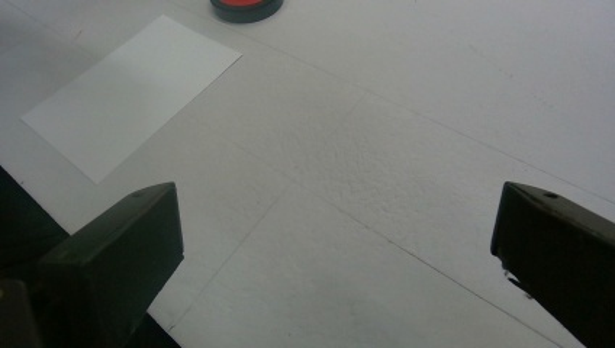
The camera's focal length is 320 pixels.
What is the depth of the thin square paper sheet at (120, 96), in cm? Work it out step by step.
True size: about 14.7 cm
Edge pixels: (59, 151), (194, 32)
Size in the image = sqrt((194 - 59)^2 + (151 - 32)^2) = 180 px
Depth = focal length * true size / size in the image = 320 * 14.7 / 180 = 26.1 cm
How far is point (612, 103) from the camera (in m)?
0.214
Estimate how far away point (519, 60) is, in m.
0.240
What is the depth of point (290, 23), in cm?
28.0
